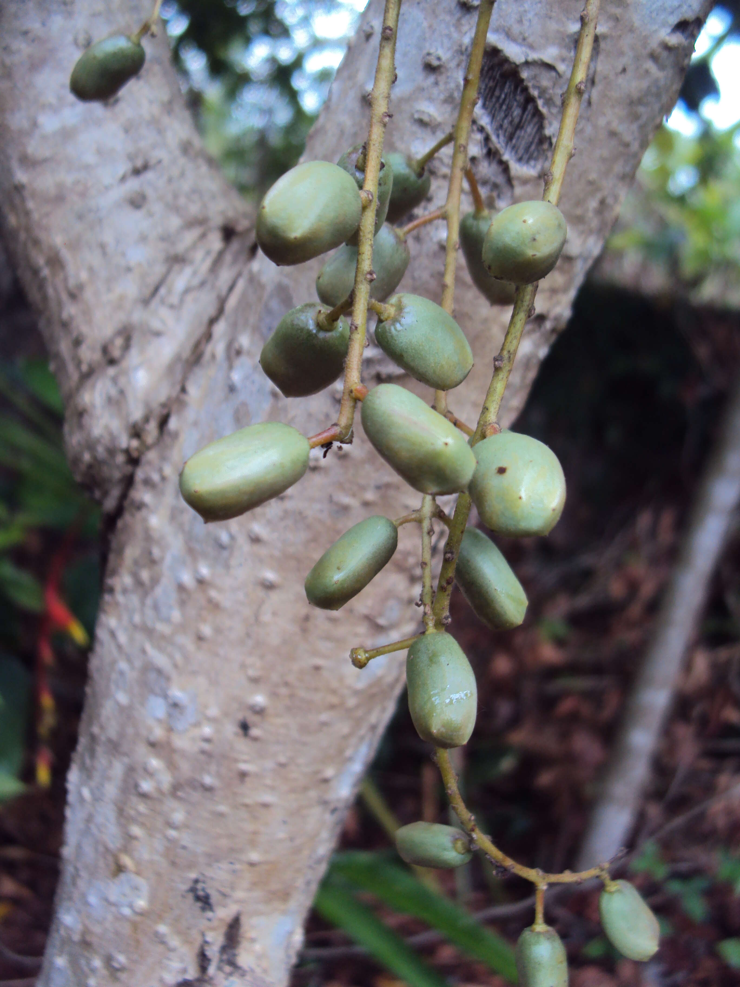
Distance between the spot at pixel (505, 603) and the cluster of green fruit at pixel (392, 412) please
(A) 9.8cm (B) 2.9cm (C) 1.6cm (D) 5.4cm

D

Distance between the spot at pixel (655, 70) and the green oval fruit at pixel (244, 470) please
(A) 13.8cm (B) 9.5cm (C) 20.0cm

C

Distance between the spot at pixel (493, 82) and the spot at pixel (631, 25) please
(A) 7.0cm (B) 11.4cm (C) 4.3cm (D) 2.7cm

C

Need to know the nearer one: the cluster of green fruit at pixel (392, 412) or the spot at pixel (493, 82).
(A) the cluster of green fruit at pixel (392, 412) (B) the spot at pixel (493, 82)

A

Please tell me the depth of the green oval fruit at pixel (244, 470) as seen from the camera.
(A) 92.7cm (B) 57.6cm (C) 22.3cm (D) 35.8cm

C

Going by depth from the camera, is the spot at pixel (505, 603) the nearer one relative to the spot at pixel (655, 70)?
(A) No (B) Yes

B

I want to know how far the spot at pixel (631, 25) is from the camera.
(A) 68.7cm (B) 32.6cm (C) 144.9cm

B

